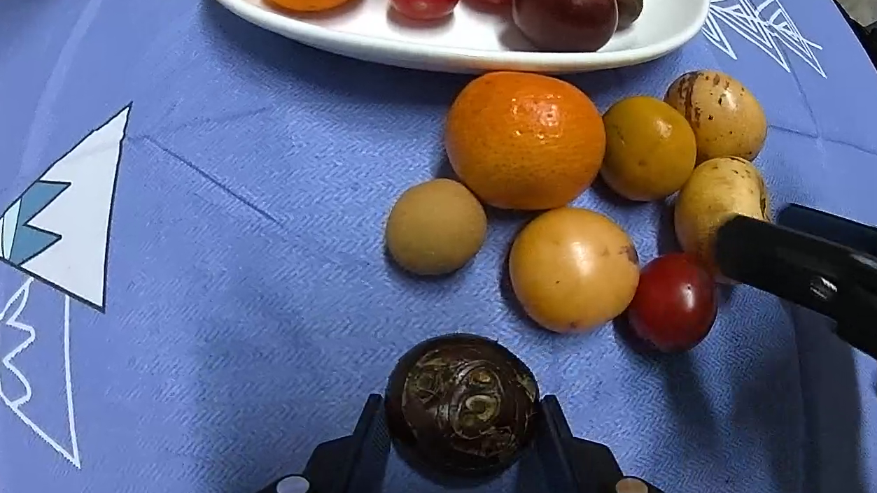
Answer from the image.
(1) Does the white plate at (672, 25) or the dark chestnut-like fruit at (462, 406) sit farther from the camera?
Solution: white plate
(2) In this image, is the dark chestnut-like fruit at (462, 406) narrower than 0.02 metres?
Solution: No
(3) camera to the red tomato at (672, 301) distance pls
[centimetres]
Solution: 12.2
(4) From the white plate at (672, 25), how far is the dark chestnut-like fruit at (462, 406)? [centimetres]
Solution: 17.7
